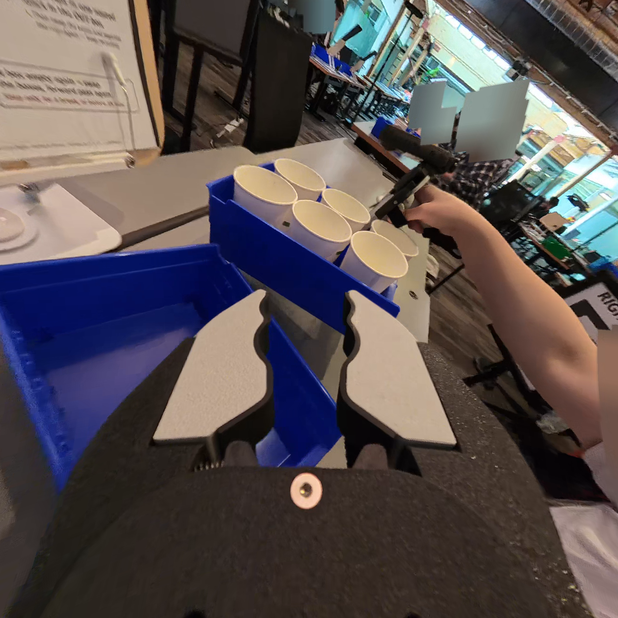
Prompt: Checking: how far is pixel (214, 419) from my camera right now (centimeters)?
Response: That's 6.6cm.

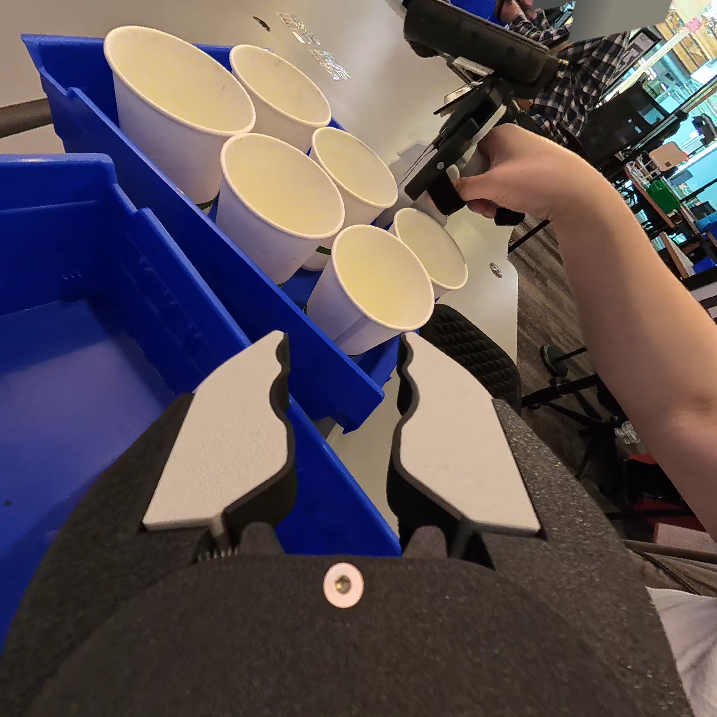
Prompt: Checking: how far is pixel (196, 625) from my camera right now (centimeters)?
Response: That's 4.5cm.

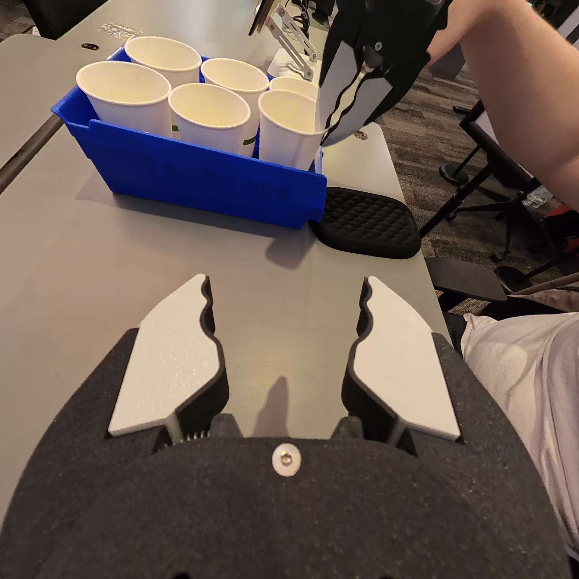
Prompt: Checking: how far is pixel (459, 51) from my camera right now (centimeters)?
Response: That's 301.4cm.

